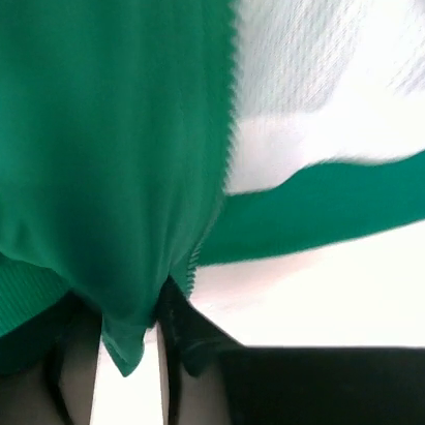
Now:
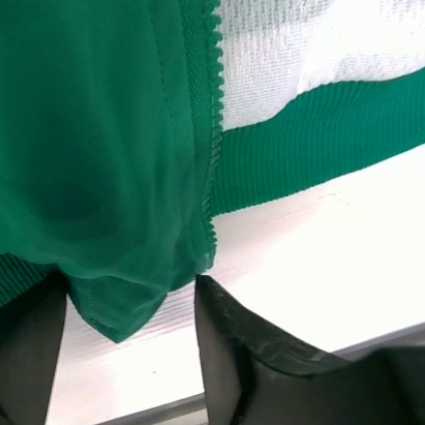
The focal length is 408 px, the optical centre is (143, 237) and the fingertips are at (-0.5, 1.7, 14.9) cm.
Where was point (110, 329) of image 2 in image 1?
[121, 359]
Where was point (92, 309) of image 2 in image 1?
[111, 334]
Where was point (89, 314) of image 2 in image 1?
[108, 339]
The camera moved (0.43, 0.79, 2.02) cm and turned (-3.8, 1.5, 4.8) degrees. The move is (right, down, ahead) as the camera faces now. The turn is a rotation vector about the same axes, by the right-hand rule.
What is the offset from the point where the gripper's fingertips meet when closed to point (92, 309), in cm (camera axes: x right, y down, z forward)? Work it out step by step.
Same point in image 1: (111, 334)
Lens distortion: small
Without the rotation = (111, 334) rotated by (3.8, -1.5, -4.8) degrees = (108, 309)
Disparity in x = 108 - 92 = 16 px
Pixels from centre = 108 - 143 = -35 px
Depth = (focal length * move right - pixels from centre * move ahead) / disparity = (408 * 0.43 - (-35) * 2.02) / 16 = (175.44 - (-70.7)) / 16 = 246.14 / 16 = 15.4 cm
Right of the camera = (x - centre x) * depth / focal length = (92 - 143) * 15.4 / 408 = -1.9 cm
Down from the camera = (y - centre y) * depth / focal length = (309 - 237) * 15.4 / 408 = 2.7 cm
Offset = (right, down, depth) - fingertips = (-1.9, 2.7, 15.4) - (-0.5, 1.7, 14.9) = (-1.4, 1.0, 0.5) cm
Would closing now pinch that exact spot? maybe
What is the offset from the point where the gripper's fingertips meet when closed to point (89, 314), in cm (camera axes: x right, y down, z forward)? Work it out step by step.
Same point in image 1: (108, 339)
Lens distortion: small
Without the rotation = (108, 339) rotated by (3.8, -1.5, -4.8) degrees = (105, 314)
Disparity in x = 105 - 89 = 16 px
Pixels from centre = 105 - 143 = -38 px
Depth = (focal length * move right - pixels from centre * move ahead) / disparity = (408 * 0.43 - (-38) * 2.02) / 16 = (175.44 - (-76.76)) / 16 = 252.2 / 16 = 15.8 cm
Right of the camera = (x - centre x) * depth / focal length = (89 - 143) * 15.8 / 408 = -2.1 cm
Down from the camera = (y - centre y) * depth / focal length = (314 - 237) * 15.8 / 408 = 3.0 cm
Offset = (right, down, depth) - fingertips = (-2.1, 3.0, 15.8) - (-0.5, 1.7, 14.9) = (-1.6, 1.3, 0.9) cm
Would closing now pinch that exact spot? maybe
